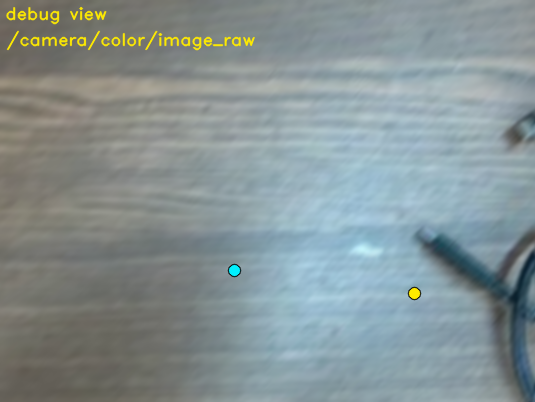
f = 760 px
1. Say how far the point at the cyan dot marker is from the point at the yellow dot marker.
3.0 inches
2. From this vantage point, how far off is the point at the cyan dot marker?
12.6 inches
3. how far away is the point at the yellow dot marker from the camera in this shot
12.7 inches
